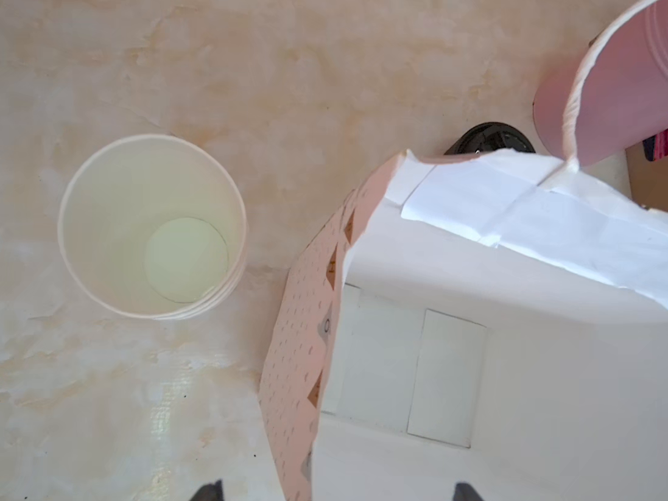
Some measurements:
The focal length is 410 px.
The distance from the camera to the spot at (109,453) is 0.318 m.
Comparing the spot at (129,327) and the spot at (475,391), the more distant object is the spot at (475,391).
The 3D distance between the spot at (475,391) and the spot at (129,327) comes to 0.321 m.
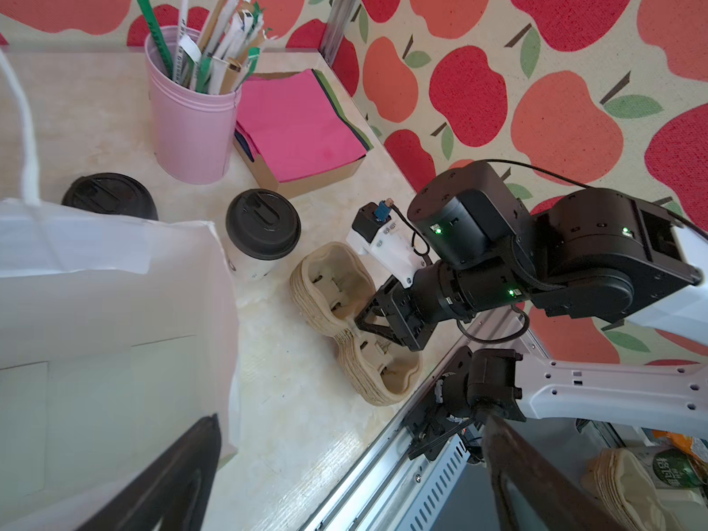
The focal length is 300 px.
The distance from the camera to the spot at (506,57) is 0.530 m.
Comparing the spot at (436,152) and the spot at (585,281), the more distant object is the spot at (436,152).
The 3D distance between the spot at (564,388) and the spot at (482,472) comes to 0.234 m.
